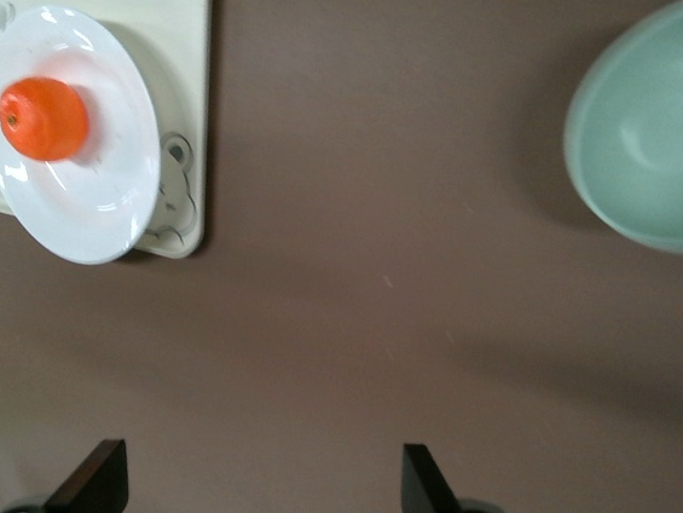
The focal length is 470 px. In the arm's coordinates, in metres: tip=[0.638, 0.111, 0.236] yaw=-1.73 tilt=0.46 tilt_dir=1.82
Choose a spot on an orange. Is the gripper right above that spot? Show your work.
Orange: at (42, 113)
Going straight down, the gripper lands at: (405, 278)
Offset right in the picture ≈ -0.311 m
Offset up in the picture ≈ 0.133 m
Picture right, in the arm's axes = (cos(yaw), sin(yaw)) = (cos(-1.73), sin(-1.73)) = (-0.159, -0.987)
Picture up, in the arm's axes = (-sin(yaw), cos(yaw)) = (0.987, -0.159)
Move = offset right × picture right + offset up × picture up = -0.311 × (-0.159, -0.987) + 0.133 × (0.987, -0.159) = (0.181, 0.286) m
Goal = tip + move = (0.638, 0.111) + (0.181, 0.286) = (0.819, 0.397) m
Distance to move = √(0.181² + 0.286²) = 0.338 m
Lined up (within 0.02 m)? 0.338 ≥ 0.02, so no
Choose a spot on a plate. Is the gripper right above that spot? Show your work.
Plate: at (85, 206)
Going straight down, the gripper lands at: (405, 278)
Offset right in the picture ≈ -0.326 m
Offset up in the picture ≈ 0.046 m
Picture right, in the arm's axes = (cos(yaw), sin(yaw)) = (cos(-1.73), sin(-1.73)) = (-0.159, -0.987)
Picture up, in the arm's axes = (-sin(yaw), cos(yaw)) = (0.987, -0.159)
Move = offset right × picture right + offset up × picture up = -0.326 × (-0.159, -0.987) + 0.046 × (0.987, -0.159) = (0.097, 0.314) m
Goal = tip + move = (0.638, 0.111) + (0.097, 0.314) = (0.735, 0.425) m
Distance to move = √(0.097² + 0.314²) = 0.329 m
Lined up (within 0.02 m)? 0.329 ≥ 0.02, so no
